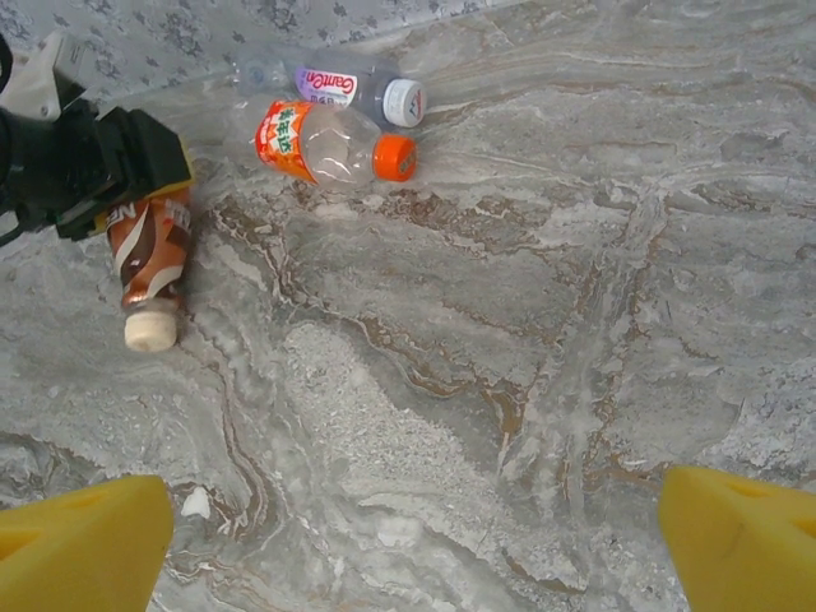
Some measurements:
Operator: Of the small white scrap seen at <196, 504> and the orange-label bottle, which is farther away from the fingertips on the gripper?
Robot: The orange-label bottle
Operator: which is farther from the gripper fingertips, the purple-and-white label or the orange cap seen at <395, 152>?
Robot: The purple-and-white label
